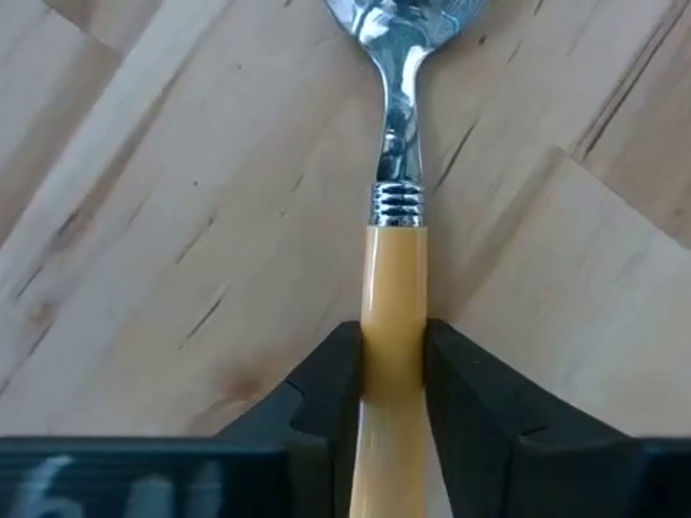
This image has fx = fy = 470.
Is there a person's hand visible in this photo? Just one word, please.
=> No
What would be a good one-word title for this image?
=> Utensil
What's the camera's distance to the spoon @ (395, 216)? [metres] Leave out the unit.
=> 0.098
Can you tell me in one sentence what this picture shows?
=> Black gripper fingers are on either side of the yellow handle of a shiny metal utensil, above a pale wooden surface.
